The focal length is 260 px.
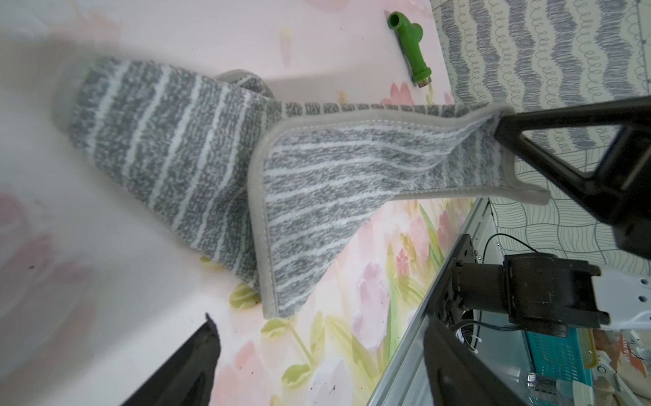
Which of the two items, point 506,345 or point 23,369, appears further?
point 506,345

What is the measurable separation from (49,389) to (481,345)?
21.43 inches

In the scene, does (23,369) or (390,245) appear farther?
(390,245)

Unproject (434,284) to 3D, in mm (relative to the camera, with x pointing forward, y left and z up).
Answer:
(373, -154, -107)

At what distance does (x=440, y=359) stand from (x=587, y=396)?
78.1cm

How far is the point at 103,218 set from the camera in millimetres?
123

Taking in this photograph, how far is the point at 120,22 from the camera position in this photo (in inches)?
5.19

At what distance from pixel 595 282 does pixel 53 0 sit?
0.508 meters

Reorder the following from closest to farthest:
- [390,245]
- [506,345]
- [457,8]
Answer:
1. [390,245]
2. [457,8]
3. [506,345]

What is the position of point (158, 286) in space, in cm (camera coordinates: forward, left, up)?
(13.7, 8.8, -4.1)

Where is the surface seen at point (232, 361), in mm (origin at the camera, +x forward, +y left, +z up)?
(162, 57, -91)

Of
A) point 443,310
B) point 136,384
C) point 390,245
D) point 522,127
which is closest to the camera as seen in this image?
point 136,384

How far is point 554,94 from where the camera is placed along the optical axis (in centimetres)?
48.1

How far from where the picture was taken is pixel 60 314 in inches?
4.38

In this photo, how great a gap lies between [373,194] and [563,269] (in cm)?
28.8

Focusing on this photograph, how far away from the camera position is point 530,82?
19.48 inches

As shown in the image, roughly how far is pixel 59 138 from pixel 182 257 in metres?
0.076

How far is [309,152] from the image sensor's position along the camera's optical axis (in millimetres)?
143

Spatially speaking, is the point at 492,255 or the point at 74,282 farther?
the point at 492,255

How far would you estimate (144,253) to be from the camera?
0.133 meters

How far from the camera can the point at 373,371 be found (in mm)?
258

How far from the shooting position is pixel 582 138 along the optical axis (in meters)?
0.481

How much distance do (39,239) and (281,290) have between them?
0.111 metres
